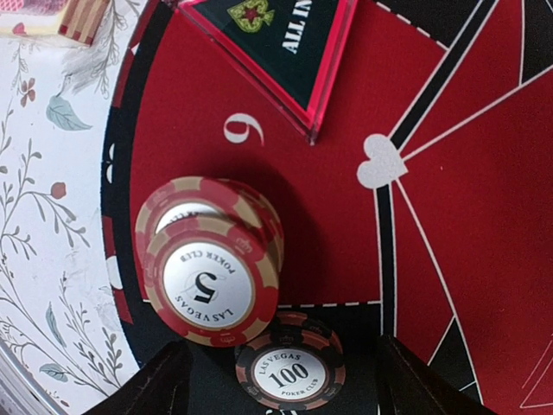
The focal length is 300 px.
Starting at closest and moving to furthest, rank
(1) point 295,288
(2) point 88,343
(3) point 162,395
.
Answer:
(3) point 162,395 → (1) point 295,288 → (2) point 88,343

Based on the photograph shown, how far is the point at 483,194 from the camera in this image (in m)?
0.081

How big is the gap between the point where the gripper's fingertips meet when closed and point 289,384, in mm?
13

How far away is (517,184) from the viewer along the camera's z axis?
7.9cm

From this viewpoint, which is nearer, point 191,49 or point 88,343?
point 191,49

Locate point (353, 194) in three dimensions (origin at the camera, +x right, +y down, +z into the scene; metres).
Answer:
(0.023, -0.003, 0.087)

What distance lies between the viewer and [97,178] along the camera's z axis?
0.328 feet

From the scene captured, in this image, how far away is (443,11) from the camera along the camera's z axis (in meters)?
0.073

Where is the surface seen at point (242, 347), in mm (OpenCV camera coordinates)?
(-13, 50, 96)

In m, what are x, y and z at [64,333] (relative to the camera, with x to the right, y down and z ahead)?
(-0.114, 0.068, 0.118)

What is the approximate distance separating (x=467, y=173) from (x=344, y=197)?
0.042 meters

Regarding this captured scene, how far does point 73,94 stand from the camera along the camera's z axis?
0.095 meters

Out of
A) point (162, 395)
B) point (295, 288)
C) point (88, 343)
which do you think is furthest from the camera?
point (88, 343)

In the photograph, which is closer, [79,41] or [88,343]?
[79,41]

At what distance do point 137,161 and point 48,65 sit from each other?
0.239 feet

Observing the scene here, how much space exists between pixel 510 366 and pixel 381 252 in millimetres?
91

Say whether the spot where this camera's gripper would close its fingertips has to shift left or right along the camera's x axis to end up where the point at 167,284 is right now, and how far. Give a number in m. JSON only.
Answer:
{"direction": "left", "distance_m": 0.033}

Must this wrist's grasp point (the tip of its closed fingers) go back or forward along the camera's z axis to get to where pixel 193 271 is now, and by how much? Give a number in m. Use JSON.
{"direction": "back", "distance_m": 0.018}

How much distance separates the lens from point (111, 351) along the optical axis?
0.376 ft

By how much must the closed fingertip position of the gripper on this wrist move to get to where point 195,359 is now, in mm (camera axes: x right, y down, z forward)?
(-35, 10, 12)

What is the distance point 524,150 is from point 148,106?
0.132m

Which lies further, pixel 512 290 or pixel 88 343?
pixel 88 343

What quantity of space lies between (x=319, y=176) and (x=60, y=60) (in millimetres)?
120

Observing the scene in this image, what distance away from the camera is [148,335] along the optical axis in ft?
0.349

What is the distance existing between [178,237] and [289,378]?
0.210 feet

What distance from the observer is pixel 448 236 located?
85 millimetres

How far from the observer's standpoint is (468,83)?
7.6cm
